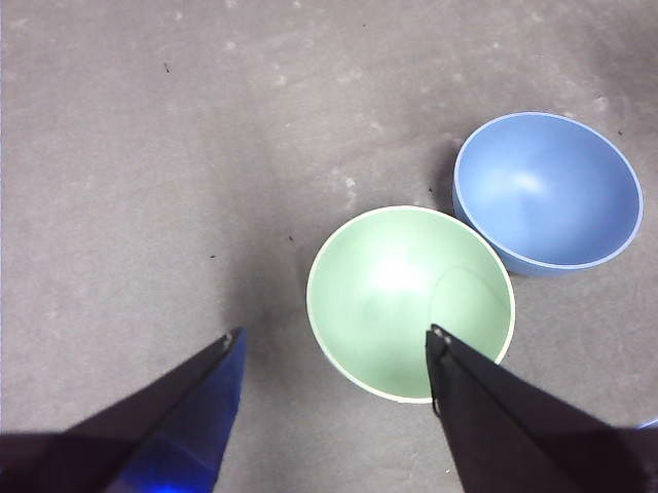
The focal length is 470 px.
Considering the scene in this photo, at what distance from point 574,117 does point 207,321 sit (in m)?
0.429

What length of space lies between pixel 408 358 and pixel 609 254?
0.174m

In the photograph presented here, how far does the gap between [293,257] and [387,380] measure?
0.497ft

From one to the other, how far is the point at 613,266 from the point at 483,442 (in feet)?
1.315

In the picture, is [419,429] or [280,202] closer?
[419,429]

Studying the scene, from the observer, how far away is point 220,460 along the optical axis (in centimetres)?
11.1

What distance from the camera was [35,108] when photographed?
1.669 ft

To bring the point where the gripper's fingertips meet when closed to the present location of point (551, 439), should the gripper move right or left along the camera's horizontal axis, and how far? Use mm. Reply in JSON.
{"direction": "right", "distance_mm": 33}

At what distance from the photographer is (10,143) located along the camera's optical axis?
0.489 meters

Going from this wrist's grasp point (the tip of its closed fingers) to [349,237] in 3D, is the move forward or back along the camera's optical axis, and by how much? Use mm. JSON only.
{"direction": "forward", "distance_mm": 238}

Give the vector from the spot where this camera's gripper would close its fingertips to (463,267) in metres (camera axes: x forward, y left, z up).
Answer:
(0.241, -0.101, 0.010)

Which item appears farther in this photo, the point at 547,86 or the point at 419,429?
the point at 547,86

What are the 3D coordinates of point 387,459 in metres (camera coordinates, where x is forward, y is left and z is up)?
(0.362, -0.039, -0.165)

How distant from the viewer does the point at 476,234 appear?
0.357 meters

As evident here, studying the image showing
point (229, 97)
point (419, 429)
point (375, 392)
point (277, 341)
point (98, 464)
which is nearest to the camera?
point (98, 464)

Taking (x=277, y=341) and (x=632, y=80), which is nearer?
(x=277, y=341)

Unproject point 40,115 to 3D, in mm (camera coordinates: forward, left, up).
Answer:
(505, 319, 142)

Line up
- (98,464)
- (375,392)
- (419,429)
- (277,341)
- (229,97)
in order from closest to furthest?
(98,464)
(375,392)
(419,429)
(277,341)
(229,97)

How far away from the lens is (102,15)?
1.867 ft

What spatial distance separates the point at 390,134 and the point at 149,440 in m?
0.451

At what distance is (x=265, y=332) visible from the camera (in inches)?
15.93

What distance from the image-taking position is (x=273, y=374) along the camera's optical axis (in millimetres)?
390

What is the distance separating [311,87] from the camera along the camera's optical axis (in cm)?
52.1

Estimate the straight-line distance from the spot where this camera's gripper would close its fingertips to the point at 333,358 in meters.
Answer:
0.193

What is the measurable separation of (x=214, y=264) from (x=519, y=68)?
40.0 centimetres

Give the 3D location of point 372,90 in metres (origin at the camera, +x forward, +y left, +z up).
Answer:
(0.519, -0.040, 0.174)

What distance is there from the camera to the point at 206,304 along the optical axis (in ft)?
1.362
